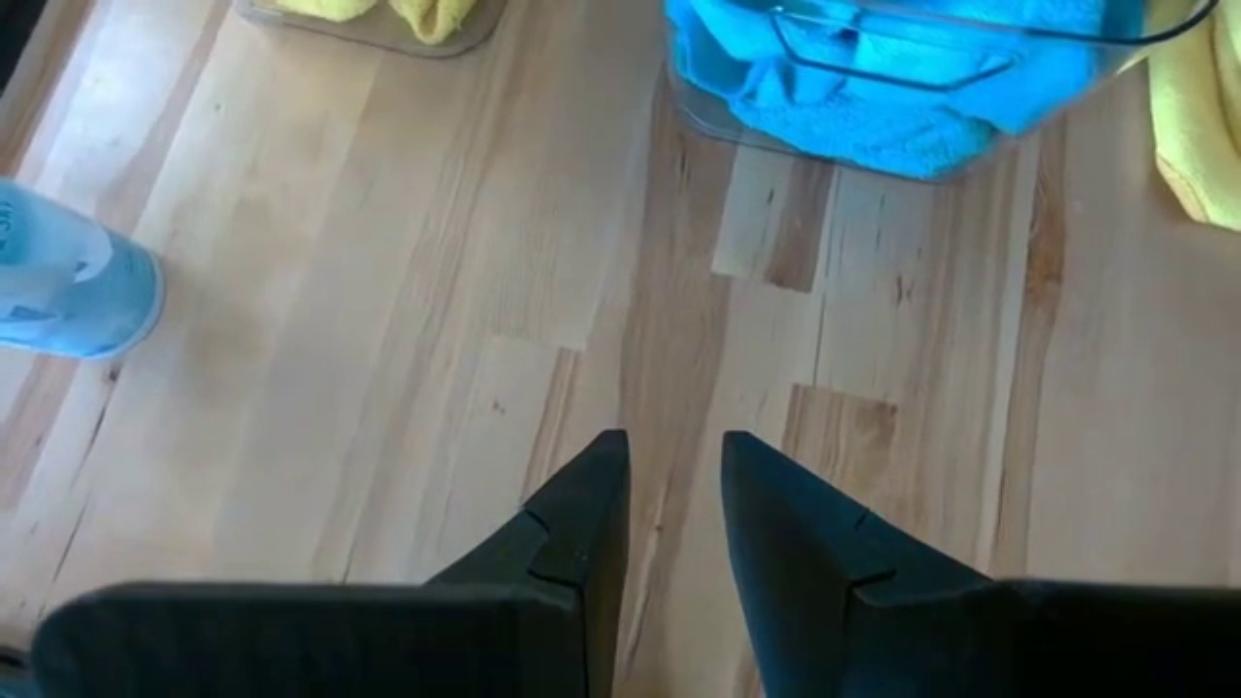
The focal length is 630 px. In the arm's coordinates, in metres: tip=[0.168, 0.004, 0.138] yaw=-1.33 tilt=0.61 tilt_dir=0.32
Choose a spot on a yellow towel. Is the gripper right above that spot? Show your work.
Yellow towel: at (1195, 64)
Going straight down, the gripper lands at: (674, 495)
Error right in the image ≈ 0.229 m
Error up in the image ≈ 0.179 m
Image right, in the arm's axes = (cos(yaw), sin(yaw)) = (cos(-1.33), sin(-1.33)) = (0.238, -0.971)
Image up, in the arm's axes = (-sin(yaw), cos(yaw)) = (0.971, 0.238)
Move = error right × image right + error up × image up = 0.229 × (0.238, -0.971) + 0.179 × (0.971, 0.238) = (0.228, -0.180) m
Goal = tip + move = (0.168, 0.004) + (0.228, -0.180) = (0.396, -0.176) m
Length of the move = √(0.228² + (-0.180)²) = 0.290 m
Lined up (within 0.02 m)? 0.290 ≥ 0.02, so no
